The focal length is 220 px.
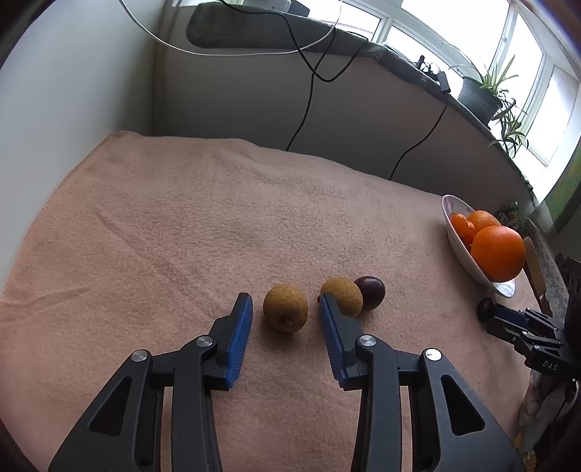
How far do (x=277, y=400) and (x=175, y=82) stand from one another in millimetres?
433

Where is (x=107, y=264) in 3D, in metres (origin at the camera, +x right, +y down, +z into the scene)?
(-0.118, 0.015, 0.111)

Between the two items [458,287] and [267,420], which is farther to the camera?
[458,287]

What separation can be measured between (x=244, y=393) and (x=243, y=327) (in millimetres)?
40

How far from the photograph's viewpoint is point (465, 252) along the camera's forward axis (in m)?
0.187

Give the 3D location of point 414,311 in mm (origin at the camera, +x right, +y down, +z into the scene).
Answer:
(105, 58, 155)

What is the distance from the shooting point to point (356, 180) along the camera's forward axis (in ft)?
0.840

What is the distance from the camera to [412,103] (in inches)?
12.65

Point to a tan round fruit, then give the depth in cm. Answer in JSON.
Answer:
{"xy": [285, 308], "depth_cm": 11.2}

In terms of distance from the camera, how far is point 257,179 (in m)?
0.202

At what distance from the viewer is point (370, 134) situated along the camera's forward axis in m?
0.372

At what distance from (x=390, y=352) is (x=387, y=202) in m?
0.219

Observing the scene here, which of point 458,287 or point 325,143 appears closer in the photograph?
point 458,287

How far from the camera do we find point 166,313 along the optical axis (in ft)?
0.355

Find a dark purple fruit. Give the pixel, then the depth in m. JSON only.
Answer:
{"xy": [372, 290], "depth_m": 0.138}

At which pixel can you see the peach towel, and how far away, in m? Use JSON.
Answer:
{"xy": [182, 224], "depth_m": 0.149}

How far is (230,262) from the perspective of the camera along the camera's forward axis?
143mm

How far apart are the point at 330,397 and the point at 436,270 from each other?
0.573 ft

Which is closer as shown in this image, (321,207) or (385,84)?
(321,207)

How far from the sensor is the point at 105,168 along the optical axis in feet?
0.519
